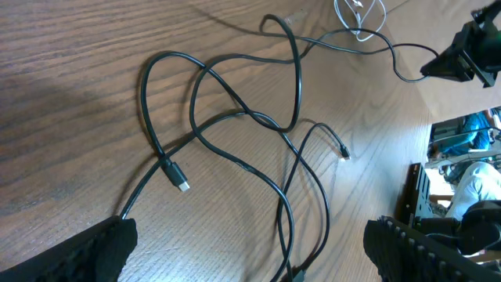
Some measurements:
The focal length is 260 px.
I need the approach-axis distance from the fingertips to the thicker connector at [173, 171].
about 118 millimeters
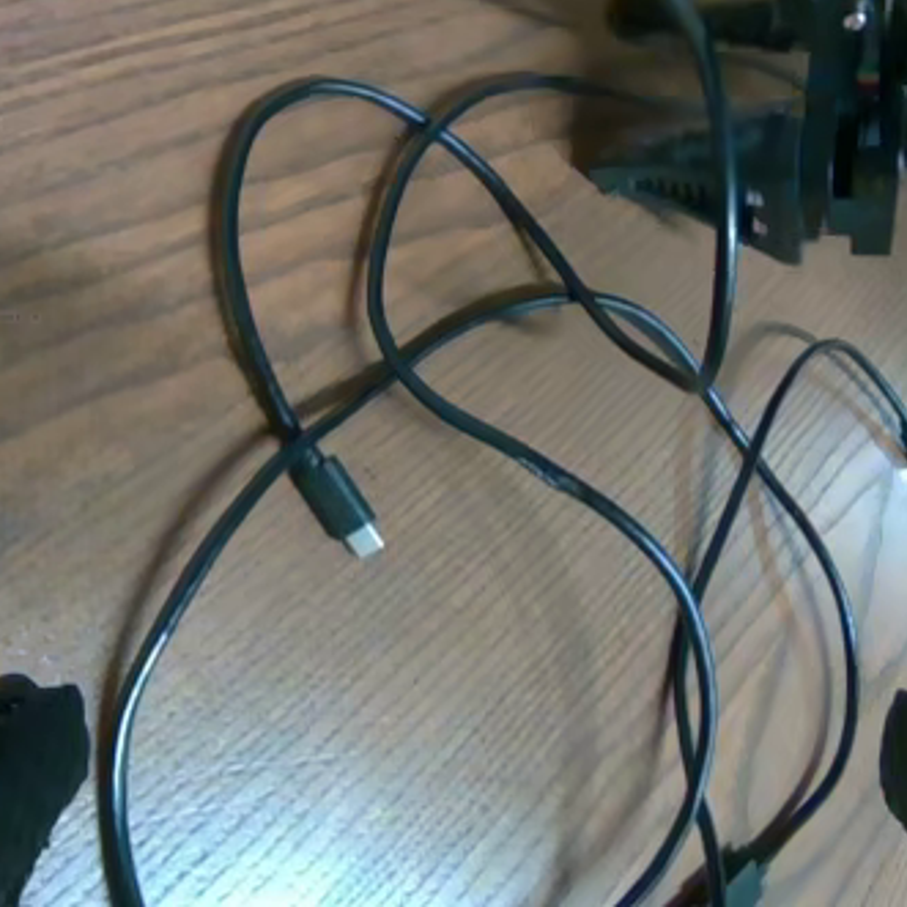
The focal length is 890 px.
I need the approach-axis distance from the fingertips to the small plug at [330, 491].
about 124 millimeters
